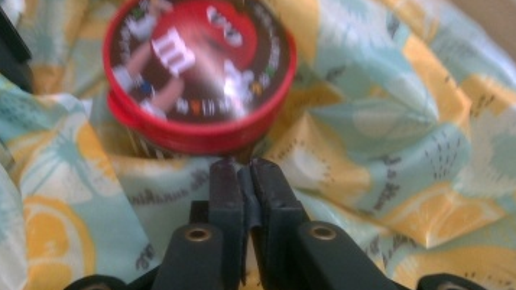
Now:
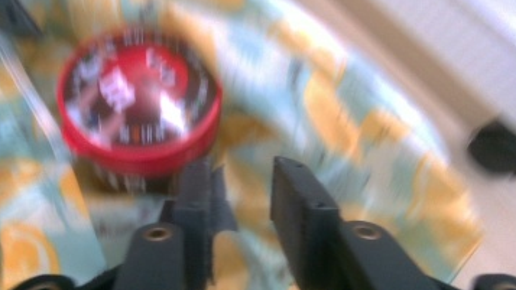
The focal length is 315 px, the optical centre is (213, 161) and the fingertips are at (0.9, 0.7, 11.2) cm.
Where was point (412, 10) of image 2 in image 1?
out of view
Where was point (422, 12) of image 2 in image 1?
out of view
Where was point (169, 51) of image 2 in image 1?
[234, 4]
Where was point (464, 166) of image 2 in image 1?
out of view
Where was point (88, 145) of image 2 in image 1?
[139, 113]
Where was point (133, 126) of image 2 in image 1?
[192, 96]
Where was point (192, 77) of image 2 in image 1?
[262, 38]
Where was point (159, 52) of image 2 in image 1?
[222, 5]
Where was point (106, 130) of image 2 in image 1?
[160, 98]
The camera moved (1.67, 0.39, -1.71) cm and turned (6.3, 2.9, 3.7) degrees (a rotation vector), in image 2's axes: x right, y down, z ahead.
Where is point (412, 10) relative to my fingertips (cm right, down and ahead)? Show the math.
Same point in image 1: out of view, so can't triangulate
Depth by eye ≈ 18.8 cm
Right of the camera ≈ 12.0 cm
Down from the camera ≈ -9.1 cm
From the fingertips = (right, down, depth) - fingertips = (12.0, -9.1, 18.8) - (0.9, 0.7, 11.2) = (11.1, -9.8, 7.6) cm
Is that point where the fingertips would close? no
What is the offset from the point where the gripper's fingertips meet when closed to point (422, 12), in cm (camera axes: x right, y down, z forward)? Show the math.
Same point in image 1: out of view, so can't triangulate
Depth by eye ≈ 18.4 cm
Right of the camera ≈ 12.4 cm
Down from the camera ≈ -8.8 cm
From the fingertips = (right, down, depth) - fingertips = (12.4, -8.8, 18.4) - (0.9, 0.7, 11.2) = (11.5, -9.5, 7.2) cm
Is that point where the fingertips would close? no
